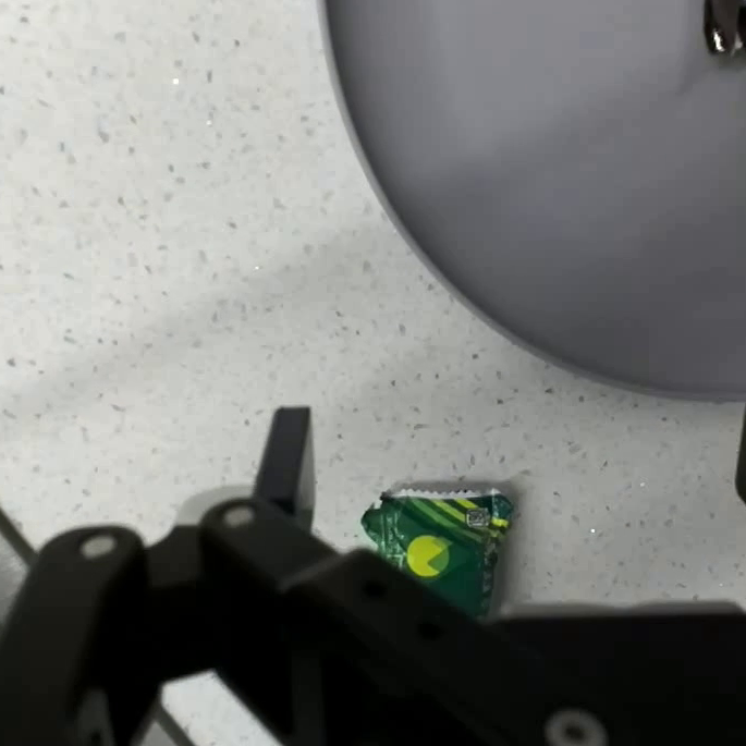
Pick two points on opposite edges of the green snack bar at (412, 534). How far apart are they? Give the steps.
Real span ≈ 4.8 cm
Edges: (362, 522), (496, 555)
Apparent span = √((496 - 362)² + (555 - 522)²) = 138 px
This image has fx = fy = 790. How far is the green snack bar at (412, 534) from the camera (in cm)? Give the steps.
Distance from the camera = focal length · real span / apparent span = 790 · 4.8 / 138 = 27.5 cm
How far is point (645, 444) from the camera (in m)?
0.29
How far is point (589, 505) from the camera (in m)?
0.29
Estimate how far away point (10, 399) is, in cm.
27.0
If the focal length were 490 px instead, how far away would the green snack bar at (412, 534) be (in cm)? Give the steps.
Distance from the camera = focal length · real span / apparent span = 490 · 4.8 / 138 = 17.0 cm
